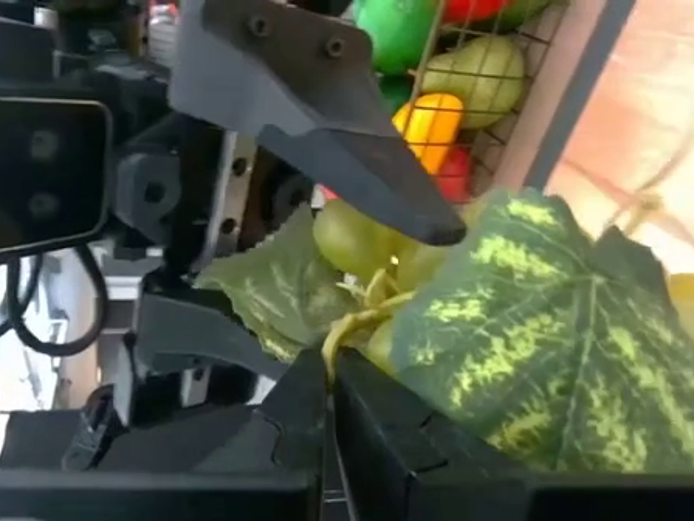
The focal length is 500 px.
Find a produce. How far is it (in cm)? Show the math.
Location: (479, 72)
Edges: (454, 52), (511, 109)
Span in pixels = √((511 − 454)² + (109 − 52)²) = 81 px
Physical span ≈ 6.9 cm
Depth = focal length × physical span ÷ span in pixels = 500 × 6.9 ÷ 81 = 42.6 cm
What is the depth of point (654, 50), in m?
0.32
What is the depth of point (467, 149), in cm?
47.1
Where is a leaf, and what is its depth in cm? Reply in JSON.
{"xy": [544, 349], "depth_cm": 7.6}
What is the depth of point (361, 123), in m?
0.12
